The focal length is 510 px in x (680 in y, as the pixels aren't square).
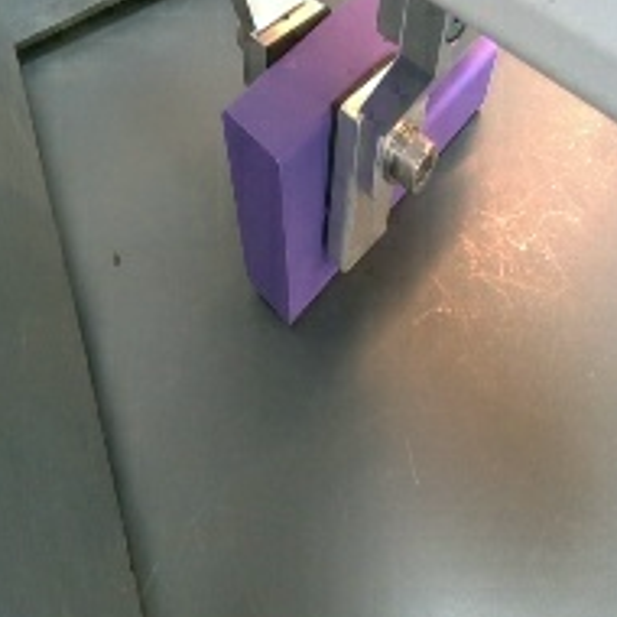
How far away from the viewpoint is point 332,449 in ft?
0.45

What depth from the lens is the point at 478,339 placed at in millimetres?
149

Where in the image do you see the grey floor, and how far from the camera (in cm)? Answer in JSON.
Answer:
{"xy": [498, 443], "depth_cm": 13.5}

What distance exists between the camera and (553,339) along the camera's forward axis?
0.484 feet

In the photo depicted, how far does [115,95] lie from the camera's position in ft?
0.69

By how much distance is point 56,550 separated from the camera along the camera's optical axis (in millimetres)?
107

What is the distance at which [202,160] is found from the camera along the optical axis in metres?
0.19

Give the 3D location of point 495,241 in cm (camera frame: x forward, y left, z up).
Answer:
(16.4, -5.9, 1.6)

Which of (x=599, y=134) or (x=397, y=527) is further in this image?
(x=599, y=134)

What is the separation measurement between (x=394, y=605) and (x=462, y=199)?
10.1cm

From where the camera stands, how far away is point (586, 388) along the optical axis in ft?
0.46

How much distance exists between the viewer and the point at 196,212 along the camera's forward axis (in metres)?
0.18

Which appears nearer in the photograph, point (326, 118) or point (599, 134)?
point (326, 118)

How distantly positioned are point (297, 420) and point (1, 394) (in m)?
0.07

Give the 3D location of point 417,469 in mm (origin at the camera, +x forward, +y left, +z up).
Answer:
(133, -28, -31)

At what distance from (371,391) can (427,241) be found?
0.04 meters

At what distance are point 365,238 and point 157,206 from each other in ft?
0.26

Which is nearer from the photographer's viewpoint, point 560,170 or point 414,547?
point 414,547

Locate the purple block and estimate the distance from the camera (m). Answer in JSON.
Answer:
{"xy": [297, 176], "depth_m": 0.121}
